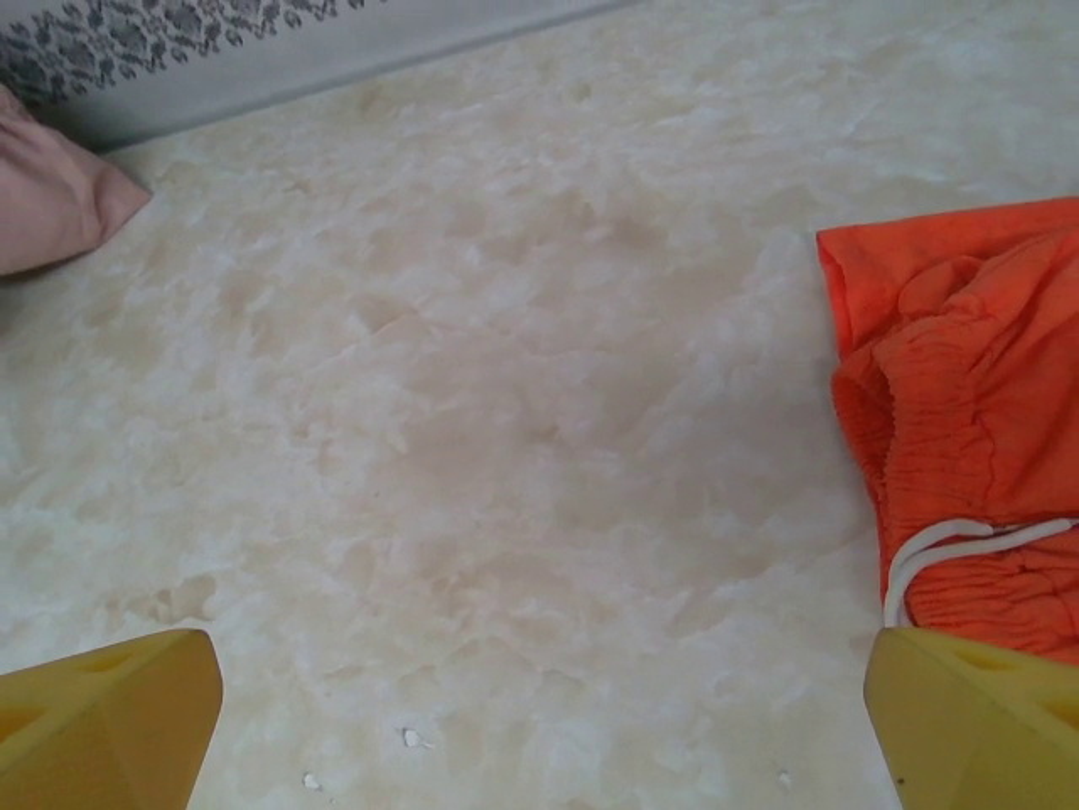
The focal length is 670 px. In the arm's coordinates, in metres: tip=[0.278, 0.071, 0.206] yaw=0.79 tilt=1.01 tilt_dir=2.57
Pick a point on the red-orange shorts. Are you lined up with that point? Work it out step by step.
Red-orange shorts: pixel (978, 424)
Spot straight below the gripper: (701, 746)
Offset right in the image ≈ 0.116 m
Offset up in the image ≈ 0.098 m
Image right, in the arm's axes = (cos(yaw), sin(yaw)) = (cos(0.79), sin(0.79)) = (0.704, 0.710)
Image up, in the arm's axes = (-sin(yaw), cos(yaw)) = (-0.710, 0.704)
Move = offset right · image right + offset up · image up = 0.116 · (0.704, 0.710) + 0.098 · (-0.710, 0.704) = (0.012, 0.151) m
Target = tip + move = (0.278, 0.071) + (0.012, 0.151) = (0.290, 0.222) m
Distance to move = √(0.012² + 0.151²) = 0.151 m
Lined up (within 0.02 m)? 0.151 ≥ 0.02, so no
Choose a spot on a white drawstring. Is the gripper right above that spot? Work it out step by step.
White drawstring: pixel (961, 547)
Spot straight below the gripper: (701, 746)
Offset right in the image ≈ 0.098 m
Offset up in the image ≈ 0.055 m
Image right, in the arm's axes = (cos(yaw), sin(yaw)) = (cos(0.79), sin(0.79)) = (0.704, 0.710)
Image up, in the arm's axes = (-sin(yaw), cos(yaw)) = (-0.710, 0.704)
Move = offset right · image right + offset up · image up = 0.098 · (0.704, 0.710) + 0.055 · (-0.710, 0.704) = (0.030, 0.108) m
Target = tip + move = (0.278, 0.071) + (0.030, 0.108) = (0.308, 0.179) m
Distance to move = √(0.030² + 0.108²) = 0.112 m
Lined up (within 0.02 m)? 0.112 ≥ 0.02, so no
